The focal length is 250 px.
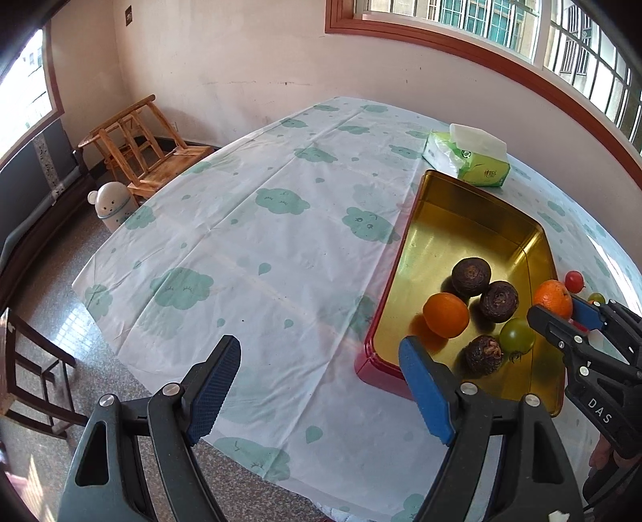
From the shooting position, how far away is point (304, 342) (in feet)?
0.600

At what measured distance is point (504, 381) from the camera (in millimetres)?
158

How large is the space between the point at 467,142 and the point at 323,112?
13.42 inches

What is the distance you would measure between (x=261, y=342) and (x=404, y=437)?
0.129 metres

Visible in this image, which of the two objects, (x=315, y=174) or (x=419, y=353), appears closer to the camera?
(x=419, y=353)

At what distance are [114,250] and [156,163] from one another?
105.8 cm

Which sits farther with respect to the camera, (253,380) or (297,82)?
(297,82)

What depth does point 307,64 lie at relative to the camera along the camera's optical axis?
2.418 feet

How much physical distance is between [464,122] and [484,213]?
2.091 feet

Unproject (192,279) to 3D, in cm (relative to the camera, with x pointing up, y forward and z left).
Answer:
(-0.6, 21.2, 12.0)

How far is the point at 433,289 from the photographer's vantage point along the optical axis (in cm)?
21.3

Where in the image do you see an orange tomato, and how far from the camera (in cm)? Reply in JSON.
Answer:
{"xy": [445, 315], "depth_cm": 16.6}

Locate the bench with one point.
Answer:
(41,222)

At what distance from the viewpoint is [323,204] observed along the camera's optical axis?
0.276 metres

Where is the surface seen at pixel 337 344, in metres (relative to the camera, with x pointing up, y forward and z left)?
(-0.054, 0.183, -0.014)

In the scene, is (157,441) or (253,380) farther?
(253,380)

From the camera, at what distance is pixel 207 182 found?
11.98 inches

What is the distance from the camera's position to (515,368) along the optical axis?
0.536 feet

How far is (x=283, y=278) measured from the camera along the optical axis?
0.709 ft
